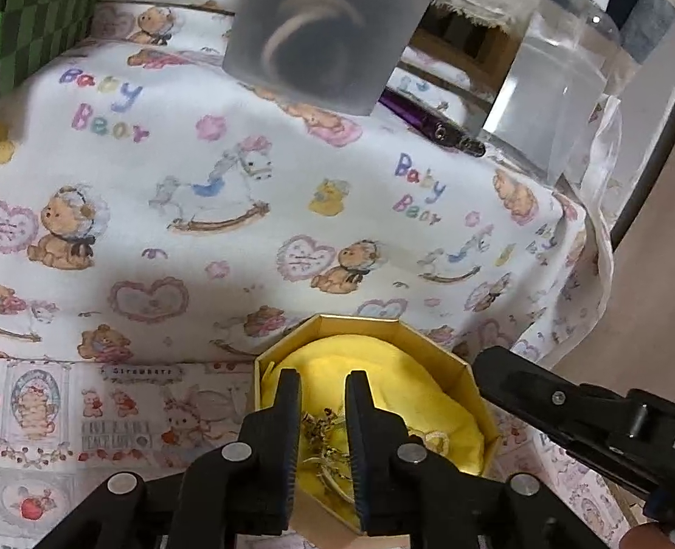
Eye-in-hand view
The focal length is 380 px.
checking depth order, the point at <329, 223> or the point at <391, 451> nearer the camera? Use a full sentence.

When the point at <329, 223> and the point at <391, 451> are compared by distance to the camera, the closer is the point at <391, 451>.

Who is nearer to the camera, the point at <267, 431> or the point at <467, 336>? Use a full sentence.

The nearer to the camera, of the point at <267, 431> and the point at <467, 336>, is the point at <267, 431>.

Okay, the point at <582, 195> versus the point at <511, 353>: which one's closer to the camera? Use a full sentence.

Comparing the point at <582, 195> with the point at <511, 353>, the nearer to the camera is the point at <511, 353>.

What is the depth value of the point at <324, 360> (inches)? Use a full sentence.

Relative to the camera, the point at <324, 360> sits at a depth of 7.5 in.

What is the Euclidean distance between the point at <329, 223> and the point at <391, 451> (inches)? Use a full sentence.

The distance separating the point at <329, 223> and the point at <391, 451> is roughly 4.2 in.

If I drew a straight line from the point at <511, 353> to the point at <267, 431>, how long would it be (inches)? Use a full sentence.

The segment joining the point at <511, 353> and the point at <267, 431> has a length of 4.1 in.

